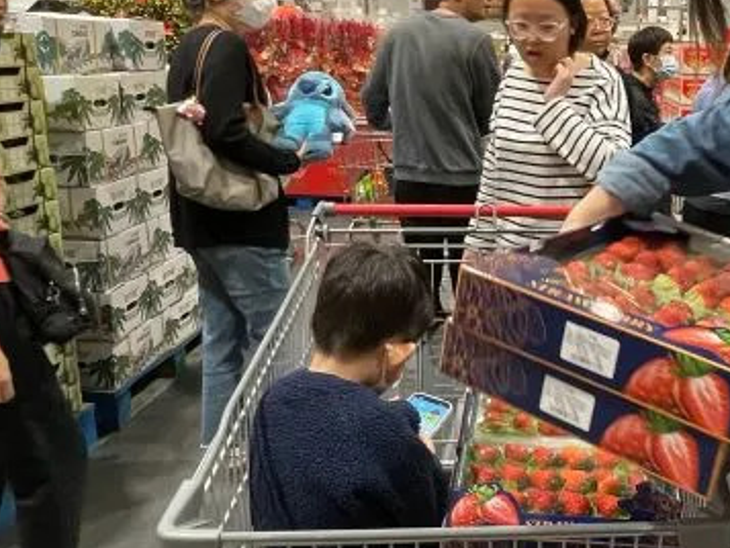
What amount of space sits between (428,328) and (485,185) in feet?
5.07

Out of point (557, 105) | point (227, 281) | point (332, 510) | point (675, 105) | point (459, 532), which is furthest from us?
point (675, 105)

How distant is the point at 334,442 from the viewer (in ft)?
5.45

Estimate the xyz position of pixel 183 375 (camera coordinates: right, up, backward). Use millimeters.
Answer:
(-880, -516, -5575)

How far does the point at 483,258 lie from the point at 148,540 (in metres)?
2.75

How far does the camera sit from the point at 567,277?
51.5 inches

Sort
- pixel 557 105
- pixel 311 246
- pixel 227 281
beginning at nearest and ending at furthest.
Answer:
1. pixel 311 246
2. pixel 557 105
3. pixel 227 281

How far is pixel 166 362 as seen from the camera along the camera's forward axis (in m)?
5.61

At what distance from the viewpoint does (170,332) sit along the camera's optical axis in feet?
17.6

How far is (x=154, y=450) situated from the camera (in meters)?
4.61

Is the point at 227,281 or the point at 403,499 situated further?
the point at 227,281

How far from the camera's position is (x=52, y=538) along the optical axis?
124 inches

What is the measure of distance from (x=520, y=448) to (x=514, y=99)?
1835mm

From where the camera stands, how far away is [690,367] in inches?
42.6

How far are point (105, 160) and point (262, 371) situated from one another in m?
3.02

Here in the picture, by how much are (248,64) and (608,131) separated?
133cm

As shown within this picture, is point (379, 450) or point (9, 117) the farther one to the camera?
point (9, 117)

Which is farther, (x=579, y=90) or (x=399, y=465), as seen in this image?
(x=579, y=90)

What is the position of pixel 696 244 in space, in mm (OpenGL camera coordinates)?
(490, 47, -1511)

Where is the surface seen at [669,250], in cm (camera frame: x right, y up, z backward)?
(44, 4, -148)

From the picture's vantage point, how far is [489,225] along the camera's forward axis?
2.12m

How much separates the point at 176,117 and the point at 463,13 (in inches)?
55.7

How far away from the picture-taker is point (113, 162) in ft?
15.5
